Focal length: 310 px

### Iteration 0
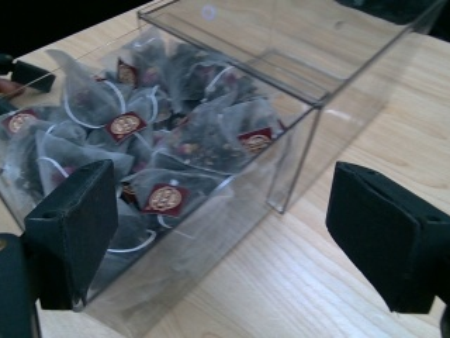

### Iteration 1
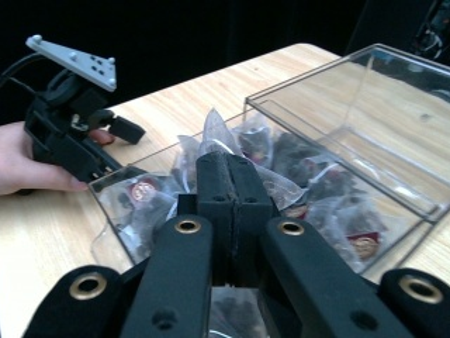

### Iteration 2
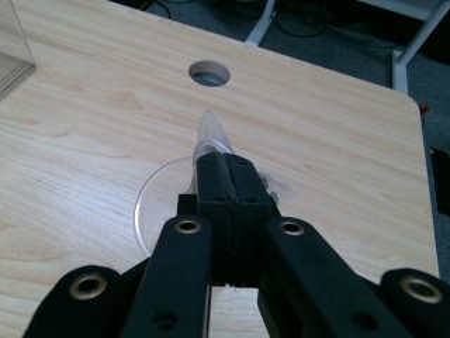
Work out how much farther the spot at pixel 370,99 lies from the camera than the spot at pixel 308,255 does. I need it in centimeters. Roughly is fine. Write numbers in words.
Thirty-two centimetres.
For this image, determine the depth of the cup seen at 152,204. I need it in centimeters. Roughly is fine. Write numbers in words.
Twenty-five centimetres.
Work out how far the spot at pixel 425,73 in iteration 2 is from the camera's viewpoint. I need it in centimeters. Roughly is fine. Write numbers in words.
One hundred eighty-four centimetres.
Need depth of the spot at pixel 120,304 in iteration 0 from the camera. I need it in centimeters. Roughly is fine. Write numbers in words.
Fourteen centimetres.
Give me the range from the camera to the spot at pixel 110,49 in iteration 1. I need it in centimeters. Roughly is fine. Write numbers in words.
One hundred centimetres.
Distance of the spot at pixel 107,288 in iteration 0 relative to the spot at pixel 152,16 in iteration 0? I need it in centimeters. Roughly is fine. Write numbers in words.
Nineteen centimetres.
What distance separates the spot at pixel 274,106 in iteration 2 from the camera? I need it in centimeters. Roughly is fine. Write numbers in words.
Thirty-five centimetres.
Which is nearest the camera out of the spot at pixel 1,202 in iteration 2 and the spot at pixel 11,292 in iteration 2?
The spot at pixel 11,292 in iteration 2.
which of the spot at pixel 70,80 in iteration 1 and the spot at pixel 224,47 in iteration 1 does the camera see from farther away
The spot at pixel 224,47 in iteration 1.
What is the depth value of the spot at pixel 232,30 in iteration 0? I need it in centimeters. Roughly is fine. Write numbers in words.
Thirty-two centimetres.
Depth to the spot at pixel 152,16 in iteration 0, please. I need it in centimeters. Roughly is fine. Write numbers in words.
Twenty-two centimetres.
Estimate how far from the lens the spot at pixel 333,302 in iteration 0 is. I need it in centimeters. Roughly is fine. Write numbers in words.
Twenty-one centimetres.
